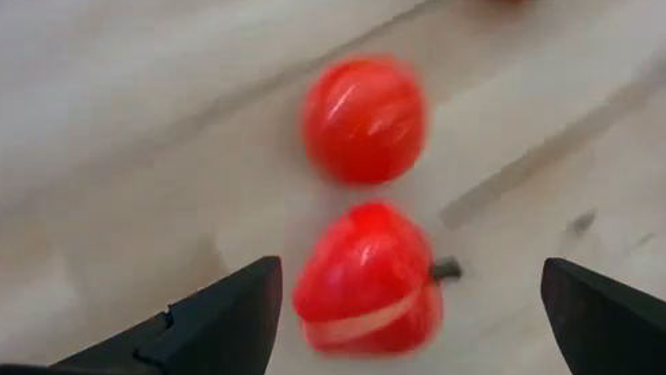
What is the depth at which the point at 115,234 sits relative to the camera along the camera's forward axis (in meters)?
0.19

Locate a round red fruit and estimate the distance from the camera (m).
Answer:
(363, 119), 0.167 m

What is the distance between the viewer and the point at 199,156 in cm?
20.2

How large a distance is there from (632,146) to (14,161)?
0.993ft

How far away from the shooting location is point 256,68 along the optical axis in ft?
0.70

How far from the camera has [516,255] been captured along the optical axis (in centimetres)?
21.2

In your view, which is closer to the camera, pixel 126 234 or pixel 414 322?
pixel 414 322

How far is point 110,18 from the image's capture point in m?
0.21

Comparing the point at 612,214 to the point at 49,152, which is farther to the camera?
the point at 612,214

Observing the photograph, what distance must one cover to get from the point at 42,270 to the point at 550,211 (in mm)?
233

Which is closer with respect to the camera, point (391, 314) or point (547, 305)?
point (547, 305)

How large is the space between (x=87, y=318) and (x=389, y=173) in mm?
136

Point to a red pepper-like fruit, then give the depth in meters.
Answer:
(370, 295), 0.150 meters

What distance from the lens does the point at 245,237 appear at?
0.20 m

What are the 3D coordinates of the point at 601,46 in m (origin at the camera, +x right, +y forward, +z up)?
(0.155, 0.240, 0.082)

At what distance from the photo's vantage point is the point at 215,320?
0.07 m

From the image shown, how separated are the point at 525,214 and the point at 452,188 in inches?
1.64

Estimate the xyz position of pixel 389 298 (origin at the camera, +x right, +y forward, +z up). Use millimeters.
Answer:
(20, 150, -39)

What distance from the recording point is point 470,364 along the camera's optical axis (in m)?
0.20
